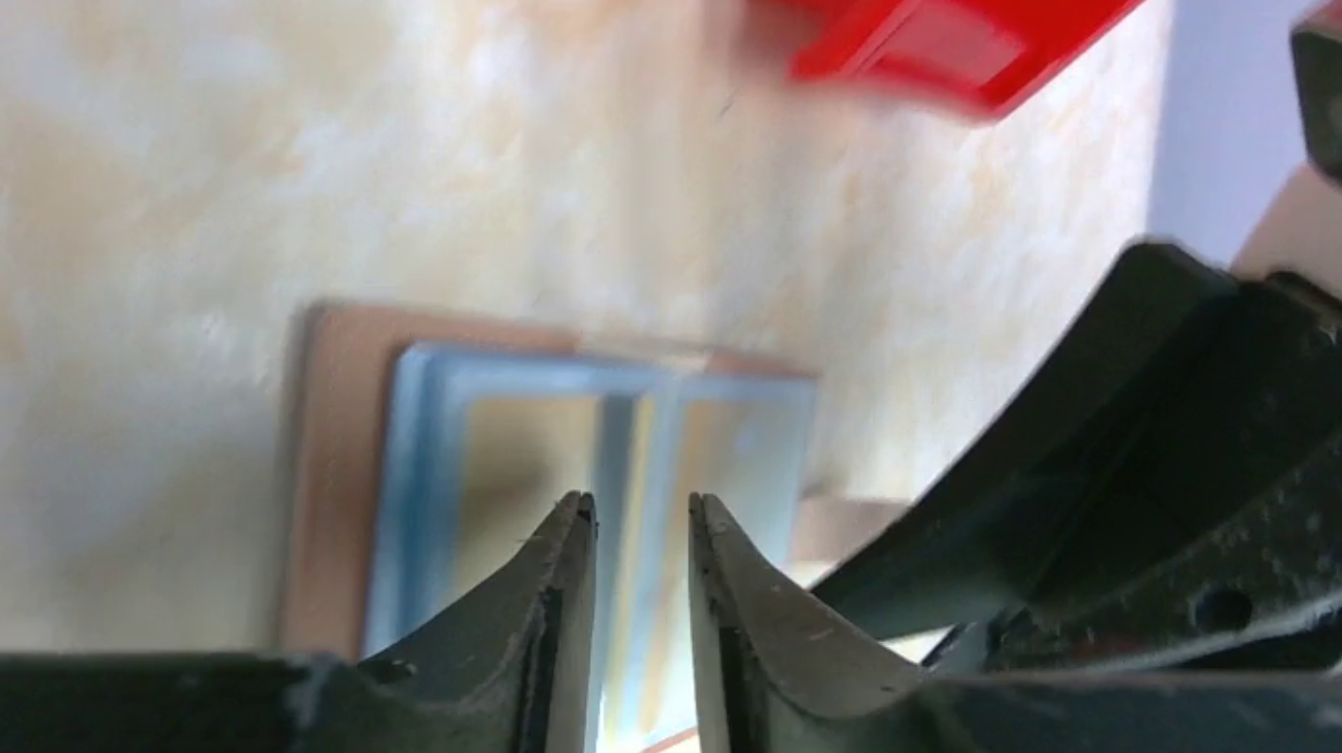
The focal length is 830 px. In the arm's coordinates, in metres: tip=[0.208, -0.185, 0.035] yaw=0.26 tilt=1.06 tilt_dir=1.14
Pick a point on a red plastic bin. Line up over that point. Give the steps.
Red plastic bin: at (958, 22)
Going straight down, the gripper lands at: (541, 491)
Error right in the picture: about 0.102 m
Error up in the picture: about 0.105 m
Picture right, in the arm's axes = (cos(yaw), sin(yaw)) = (cos(0.26), sin(0.26)) = (0.966, 0.257)
Picture up, in the arm's axes = (-sin(yaw), cos(yaw)) = (-0.257, 0.966)
Move = error right * picture right + error up * picture up = 0.102 * (0.966, 0.257) + 0.105 * (-0.257, 0.966) = (0.072, 0.128) m
Goal = tip + move = (0.208, -0.185) + (0.072, 0.128) = (0.280, -0.057) m
Distance to move = sqrt(0.072^2 + 0.128^2) = 0.147 m
Lined up already (within 0.02 m)? 0.147 >= 0.02, so no
